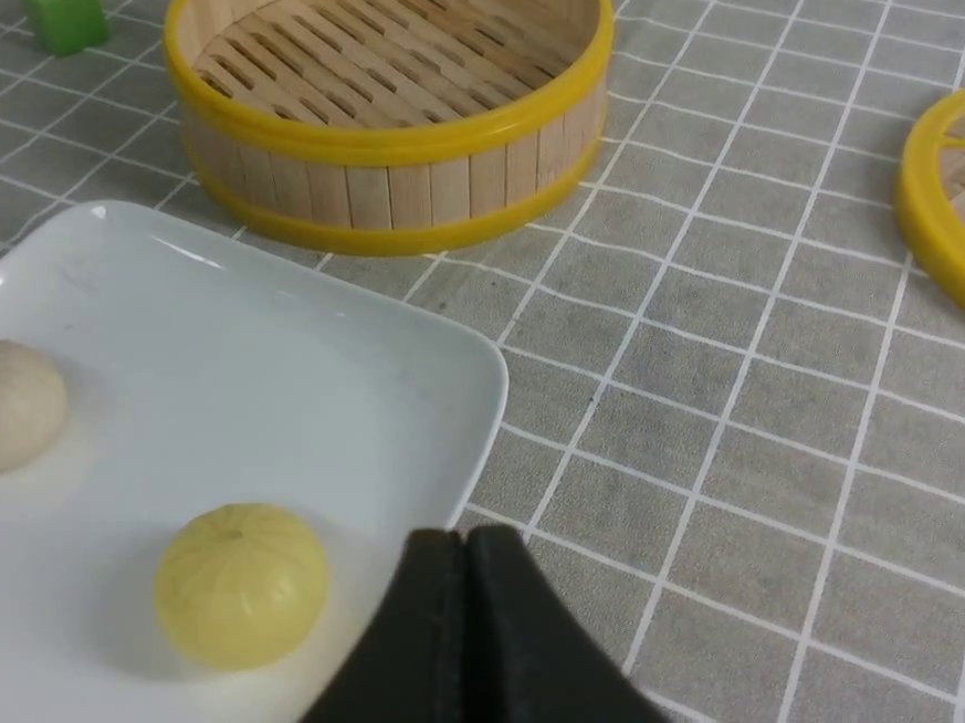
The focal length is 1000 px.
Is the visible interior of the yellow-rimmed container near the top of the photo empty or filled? The visible interior of the container is empty.
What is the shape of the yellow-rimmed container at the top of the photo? Round
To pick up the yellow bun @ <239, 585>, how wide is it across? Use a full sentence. A grasp on the yellow bun @ <239, 585> requires a jaw opening of about 5.4 cm.
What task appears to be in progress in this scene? The gripper appears to be moving bun-like items between a white dish and a steamer-like basket.
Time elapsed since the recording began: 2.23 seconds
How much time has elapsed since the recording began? 2.23 seconds
